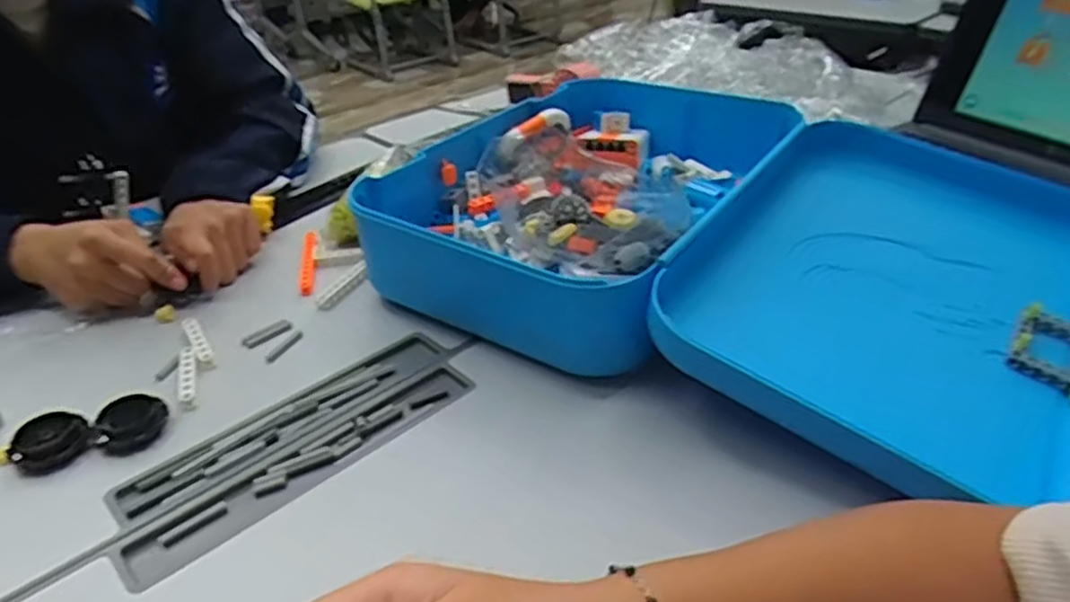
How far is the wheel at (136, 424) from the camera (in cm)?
49.7
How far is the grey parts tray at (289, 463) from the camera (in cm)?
49.7
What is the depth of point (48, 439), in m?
0.475
